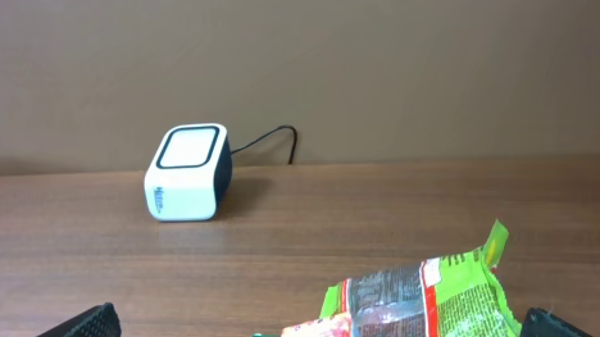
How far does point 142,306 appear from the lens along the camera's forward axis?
38.9cm

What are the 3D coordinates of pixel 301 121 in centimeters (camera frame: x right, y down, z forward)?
(0.3, -7.1, 62.3)

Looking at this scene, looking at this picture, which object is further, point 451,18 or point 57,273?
point 451,18

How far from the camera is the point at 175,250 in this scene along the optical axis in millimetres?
468

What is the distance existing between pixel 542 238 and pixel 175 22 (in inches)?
21.08

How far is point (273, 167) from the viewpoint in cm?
64.4

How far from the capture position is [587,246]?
0.390 meters

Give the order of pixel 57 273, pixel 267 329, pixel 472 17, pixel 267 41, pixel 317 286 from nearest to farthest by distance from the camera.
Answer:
pixel 267 329 → pixel 317 286 → pixel 57 273 → pixel 472 17 → pixel 267 41

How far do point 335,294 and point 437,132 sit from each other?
12.82 inches

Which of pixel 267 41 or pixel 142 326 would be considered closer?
pixel 142 326

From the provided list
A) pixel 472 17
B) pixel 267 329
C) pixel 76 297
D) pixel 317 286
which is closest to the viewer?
pixel 267 329

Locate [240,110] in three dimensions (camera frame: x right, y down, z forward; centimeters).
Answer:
(-8.9, -8.7, 63.2)

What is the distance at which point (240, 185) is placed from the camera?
0.600 m

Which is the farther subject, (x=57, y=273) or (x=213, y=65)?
(x=213, y=65)

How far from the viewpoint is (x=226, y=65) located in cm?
60.7

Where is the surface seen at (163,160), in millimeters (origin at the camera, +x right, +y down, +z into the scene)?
(-172, -10, 534)

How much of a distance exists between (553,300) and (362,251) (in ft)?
0.577

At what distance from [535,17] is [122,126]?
61.6 cm

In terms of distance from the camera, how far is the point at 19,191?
2.205ft

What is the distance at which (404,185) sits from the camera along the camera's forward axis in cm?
54.4

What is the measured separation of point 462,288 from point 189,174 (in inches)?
13.69

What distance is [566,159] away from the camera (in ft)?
1.838

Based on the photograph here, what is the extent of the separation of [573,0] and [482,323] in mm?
459
